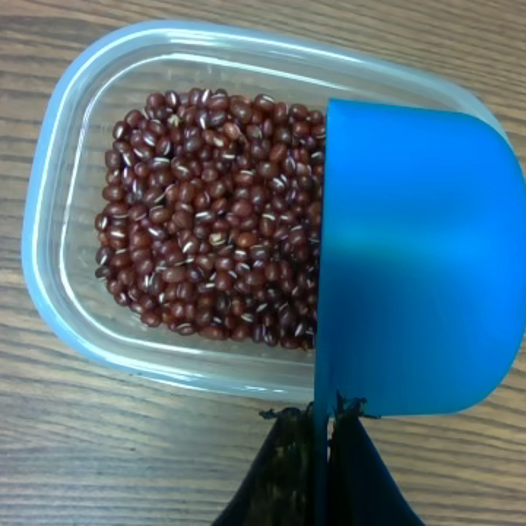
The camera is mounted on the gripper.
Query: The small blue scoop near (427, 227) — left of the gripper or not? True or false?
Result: False
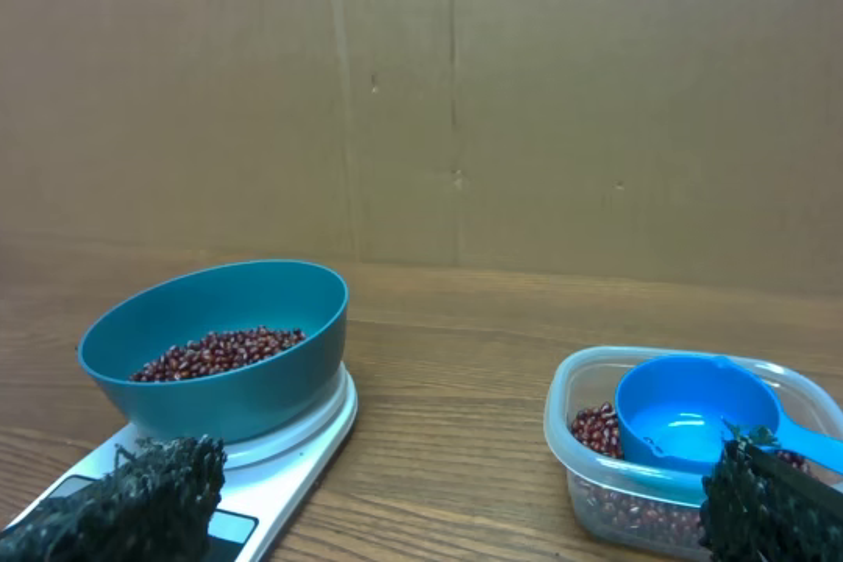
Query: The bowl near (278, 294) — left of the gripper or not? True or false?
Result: True
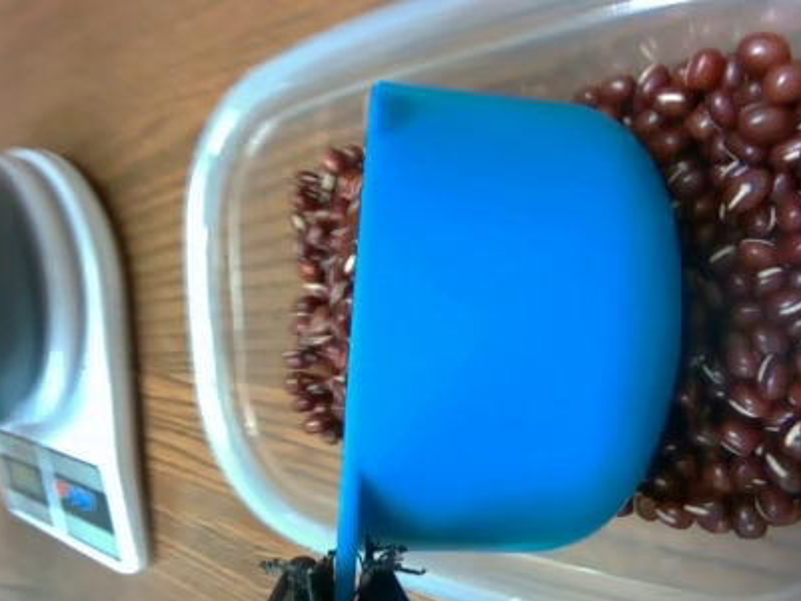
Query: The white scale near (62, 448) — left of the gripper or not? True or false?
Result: True
